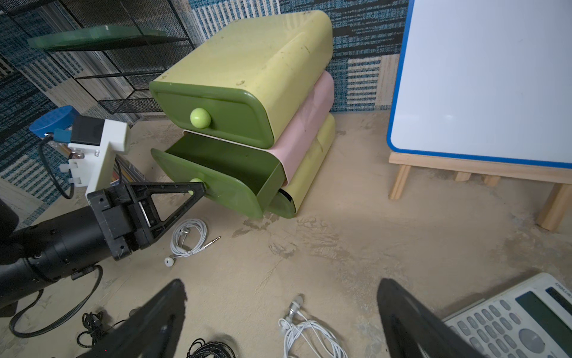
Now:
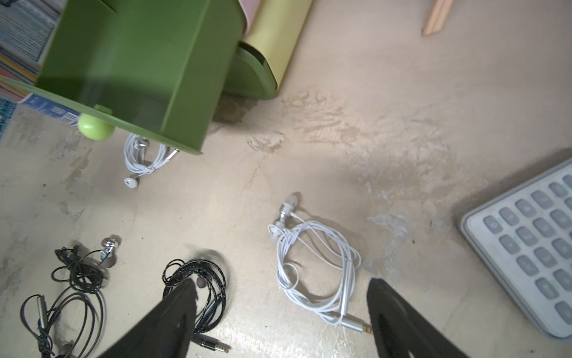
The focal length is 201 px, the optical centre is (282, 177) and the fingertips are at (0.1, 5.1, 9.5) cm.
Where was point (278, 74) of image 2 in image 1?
[297, 205]
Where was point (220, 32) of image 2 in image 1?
[273, 185]
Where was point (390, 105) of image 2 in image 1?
[369, 240]
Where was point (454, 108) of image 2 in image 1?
[411, 251]
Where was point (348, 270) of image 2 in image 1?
out of view
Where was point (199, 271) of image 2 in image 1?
[217, 352]
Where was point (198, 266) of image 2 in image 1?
[217, 348]
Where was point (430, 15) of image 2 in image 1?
[392, 189]
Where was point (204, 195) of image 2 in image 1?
[228, 284]
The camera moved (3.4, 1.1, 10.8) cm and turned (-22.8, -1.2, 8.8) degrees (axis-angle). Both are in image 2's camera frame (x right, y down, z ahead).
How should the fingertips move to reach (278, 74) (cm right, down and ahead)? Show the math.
Match in image 1: (297, 205)
Lens distortion: small, but non-square pixels can throw off triangulation
Depth by eye ≈ 22.5 cm
Right of the camera ≈ -0.5 cm
Down from the camera ≈ -10.8 cm
From the fingertips = (right, down, depth) - fingertips = (-0.5, -10.8, 22.5) - (0.1, 5.1, 9.5) = (-0.6, -15.9, 13.0) cm
Is that point where the fingertips would close? no
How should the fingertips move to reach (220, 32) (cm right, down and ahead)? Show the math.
Match in image 1: (273, 185)
Lens distortion: small, but non-square pixels can throw off triangulation
Depth by eye ≈ 14.8 cm
Right of the camera ≈ -4.6 cm
Down from the camera ≈ -10.0 cm
From the fingertips = (right, down, depth) - fingertips = (-4.6, -10.0, 14.8) - (0.1, 5.1, 9.5) = (-4.7, -15.1, 5.3) cm
Is that point where the fingertips would close? no
